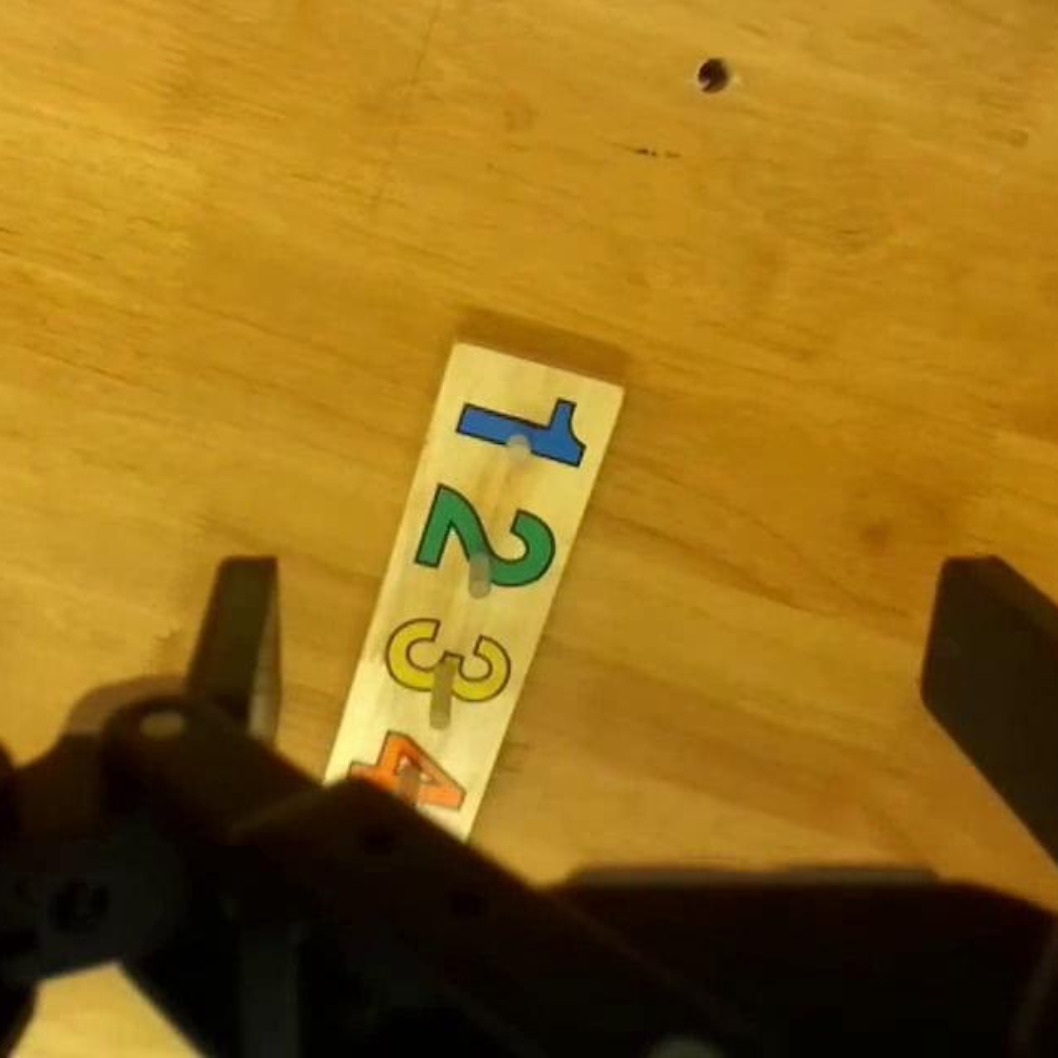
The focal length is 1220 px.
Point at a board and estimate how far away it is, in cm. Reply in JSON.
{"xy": [433, 606], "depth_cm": 40.9}
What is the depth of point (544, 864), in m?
0.445
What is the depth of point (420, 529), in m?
0.401
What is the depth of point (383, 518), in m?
0.403
